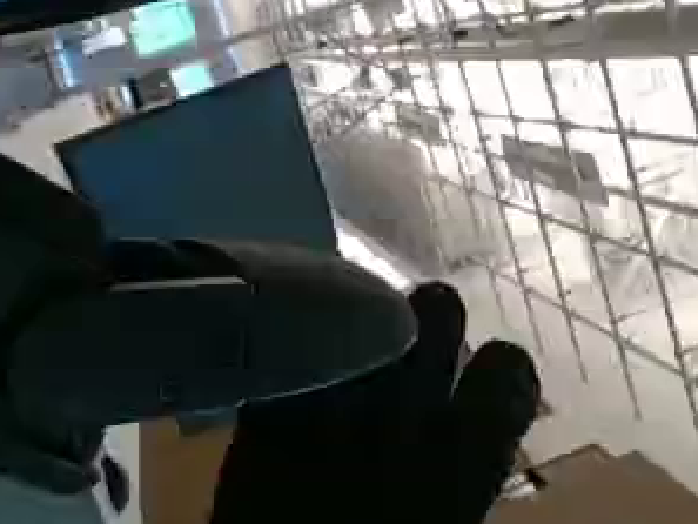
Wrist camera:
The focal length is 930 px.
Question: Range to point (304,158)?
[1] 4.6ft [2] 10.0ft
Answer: [1]

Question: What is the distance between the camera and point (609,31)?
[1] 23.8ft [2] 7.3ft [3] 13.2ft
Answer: [3]

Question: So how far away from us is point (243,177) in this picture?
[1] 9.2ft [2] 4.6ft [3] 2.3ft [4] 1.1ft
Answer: [2]

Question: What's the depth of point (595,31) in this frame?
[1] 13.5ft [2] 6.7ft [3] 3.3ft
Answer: [1]

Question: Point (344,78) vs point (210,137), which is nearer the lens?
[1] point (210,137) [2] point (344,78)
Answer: [1]

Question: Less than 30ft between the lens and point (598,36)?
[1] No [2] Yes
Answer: [2]

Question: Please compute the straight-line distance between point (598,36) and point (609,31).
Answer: 0.3ft.

